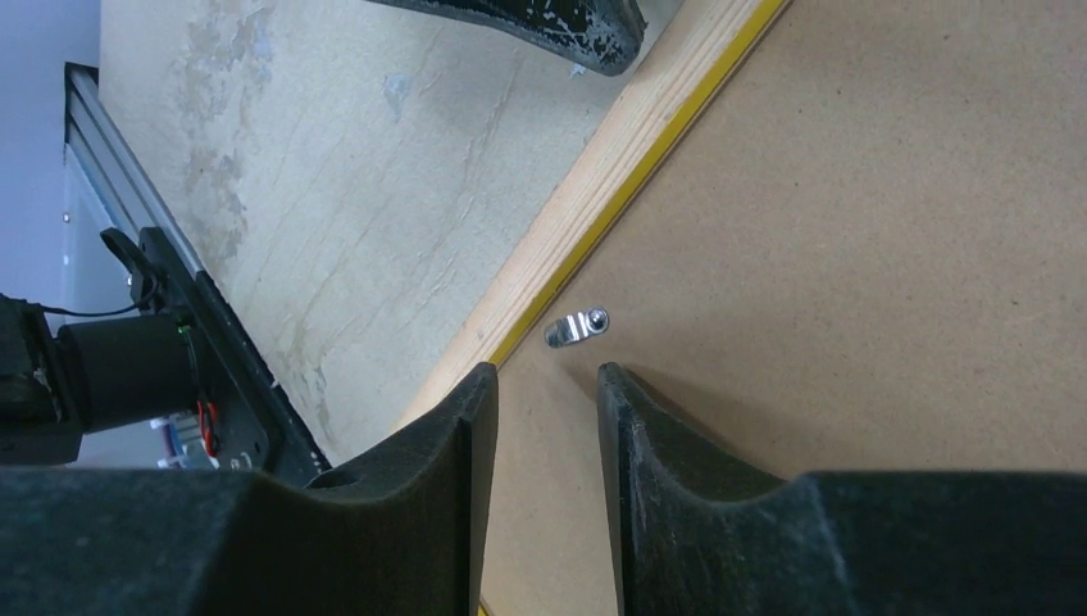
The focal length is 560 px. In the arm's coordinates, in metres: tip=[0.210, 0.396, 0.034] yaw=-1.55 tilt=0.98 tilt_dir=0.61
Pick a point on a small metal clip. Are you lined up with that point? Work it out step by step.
Small metal clip: at (577, 327)
Spot straight below the gripper: (579, 365)
Error right in the image ≈ 0.000 m
Error up in the image ≈ 0.011 m
Image right, in the arm's axes = (cos(yaw), sin(yaw)) = (cos(-1.55), sin(-1.55)) = (0.021, -1.000)
Image up, in the arm's axes = (-sin(yaw), cos(yaw)) = (1.000, 0.021)
Move = error right · image right + error up · image up = 0.000 · (0.021, -1.000) + 0.011 · (1.000, 0.021) = (0.011, 0.000) m
New position = tip + move = (0.210, 0.396) + (0.011, 0.000) = (0.221, 0.396) m
Length of the move = √(0.011² + 0.000²) = 0.011 m
Lined up (within 0.02 m)? 0.011 < 0.02, so yes
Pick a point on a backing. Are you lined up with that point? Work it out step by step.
Backing: at (872, 257)
Spot straight below the gripper: (579, 365)
Error right in the image ≈ 0.073 m
Error up in the image ≈ 0.032 m
Image right, in the arm's axes = (cos(yaw), sin(yaw)) = (cos(-1.55), sin(-1.55)) = (0.021, -1.000)
Image up, in the arm's axes = (-sin(yaw), cos(yaw)) = (1.000, 0.021)
Move = error right · image right + error up · image up = 0.073 · (0.021, -1.000) + 0.032 · (1.000, 0.021) = (0.034, -0.072) m
New position = tip + move = (0.210, 0.396) + (0.034, -0.072) = (0.244, 0.324) m
Length of the move = √(0.034² + (-0.072)²) = 0.080 m
Lined up (within 0.02 m)? 0.080 ≥ 0.02, so no
